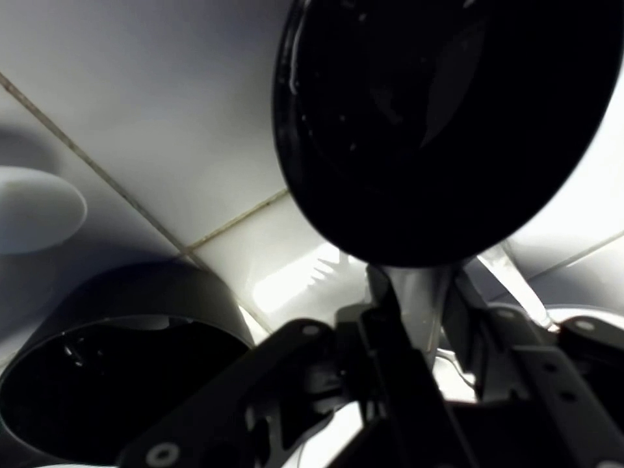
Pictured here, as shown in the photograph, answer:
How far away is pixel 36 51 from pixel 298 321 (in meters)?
0.11

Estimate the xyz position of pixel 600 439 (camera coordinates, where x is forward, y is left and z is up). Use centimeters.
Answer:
(7.3, -4.6, -3.2)

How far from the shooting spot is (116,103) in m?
0.15

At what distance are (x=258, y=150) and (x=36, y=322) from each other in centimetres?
11.8

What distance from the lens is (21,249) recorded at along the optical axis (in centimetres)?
16.8

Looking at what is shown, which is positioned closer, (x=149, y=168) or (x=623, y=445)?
(x=623, y=445)

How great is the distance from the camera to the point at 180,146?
6.45 inches

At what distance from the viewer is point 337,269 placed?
0.683ft

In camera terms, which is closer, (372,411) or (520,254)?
(372,411)

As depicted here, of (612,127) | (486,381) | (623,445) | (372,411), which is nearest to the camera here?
(623,445)

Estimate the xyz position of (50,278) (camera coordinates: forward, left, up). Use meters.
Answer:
(0.187, 0.100, -0.017)

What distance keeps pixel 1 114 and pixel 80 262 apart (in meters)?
0.06

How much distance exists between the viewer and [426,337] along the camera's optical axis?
0.552ft

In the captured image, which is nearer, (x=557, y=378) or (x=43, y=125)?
(x=557, y=378)

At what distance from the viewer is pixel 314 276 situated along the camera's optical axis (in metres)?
0.21

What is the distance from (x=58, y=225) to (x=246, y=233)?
0.06 metres

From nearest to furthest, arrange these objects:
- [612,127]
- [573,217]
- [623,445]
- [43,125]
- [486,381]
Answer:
[623,445]
[486,381]
[43,125]
[612,127]
[573,217]

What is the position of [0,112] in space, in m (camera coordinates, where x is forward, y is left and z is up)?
(0.149, 0.094, 0.037)

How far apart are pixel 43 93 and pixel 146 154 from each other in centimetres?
3.4

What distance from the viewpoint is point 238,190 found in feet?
0.58

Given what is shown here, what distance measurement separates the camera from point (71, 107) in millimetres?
151

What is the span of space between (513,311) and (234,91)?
4.25 inches

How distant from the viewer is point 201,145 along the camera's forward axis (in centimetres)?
16.5
